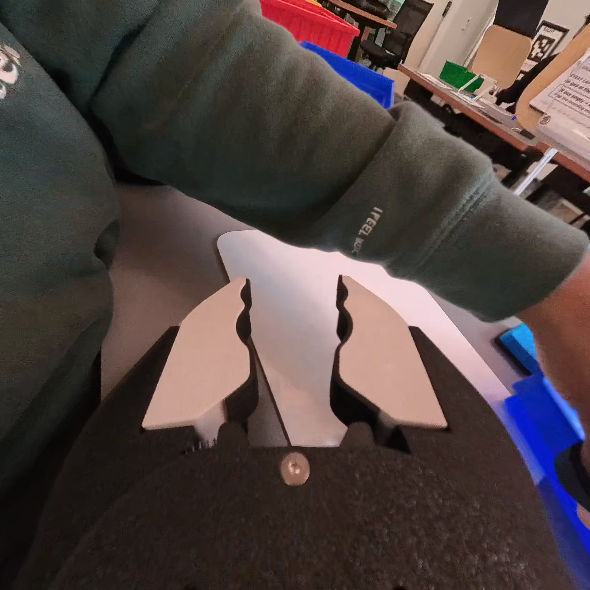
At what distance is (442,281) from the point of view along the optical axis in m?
0.14

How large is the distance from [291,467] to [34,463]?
178mm

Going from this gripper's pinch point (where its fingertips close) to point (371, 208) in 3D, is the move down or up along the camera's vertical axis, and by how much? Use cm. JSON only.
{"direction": "up", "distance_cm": 4.0}

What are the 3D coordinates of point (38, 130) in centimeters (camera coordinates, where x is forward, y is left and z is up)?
(11.9, 12.3, 7.9)

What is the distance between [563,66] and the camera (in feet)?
1.18

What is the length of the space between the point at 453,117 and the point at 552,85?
1.78m

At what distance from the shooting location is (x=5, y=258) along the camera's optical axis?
0.11 m

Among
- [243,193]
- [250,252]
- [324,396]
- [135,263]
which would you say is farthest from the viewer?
[250,252]

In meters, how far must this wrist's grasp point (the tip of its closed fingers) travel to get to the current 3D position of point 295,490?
0.11

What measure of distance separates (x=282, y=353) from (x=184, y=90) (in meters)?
0.19

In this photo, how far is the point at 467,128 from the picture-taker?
162.0 centimetres

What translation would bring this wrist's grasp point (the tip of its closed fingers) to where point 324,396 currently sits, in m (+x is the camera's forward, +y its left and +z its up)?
(0.055, -0.024, -0.090)

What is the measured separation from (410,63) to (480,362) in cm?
586.9

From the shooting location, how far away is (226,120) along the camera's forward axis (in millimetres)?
148

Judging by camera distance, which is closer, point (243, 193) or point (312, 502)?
point (312, 502)

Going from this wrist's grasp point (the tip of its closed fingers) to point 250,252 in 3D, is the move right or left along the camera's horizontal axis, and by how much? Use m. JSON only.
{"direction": "left", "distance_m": 0.048}

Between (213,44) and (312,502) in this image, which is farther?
(213,44)

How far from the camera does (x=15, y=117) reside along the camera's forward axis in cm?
10.9

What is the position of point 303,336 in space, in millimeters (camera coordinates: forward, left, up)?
(226, -7, -38)

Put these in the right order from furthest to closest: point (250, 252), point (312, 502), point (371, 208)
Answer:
point (250, 252)
point (371, 208)
point (312, 502)

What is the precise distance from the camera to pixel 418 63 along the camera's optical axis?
417.7cm

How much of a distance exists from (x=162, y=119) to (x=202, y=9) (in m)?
0.06

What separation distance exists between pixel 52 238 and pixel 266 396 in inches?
6.30

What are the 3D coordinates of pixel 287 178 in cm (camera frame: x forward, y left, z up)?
(15.5, 0.5, 7.3)

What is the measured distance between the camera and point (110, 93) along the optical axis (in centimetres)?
15.6

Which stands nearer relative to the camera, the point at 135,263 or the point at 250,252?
the point at 135,263

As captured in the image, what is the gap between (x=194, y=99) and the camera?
14.7 cm
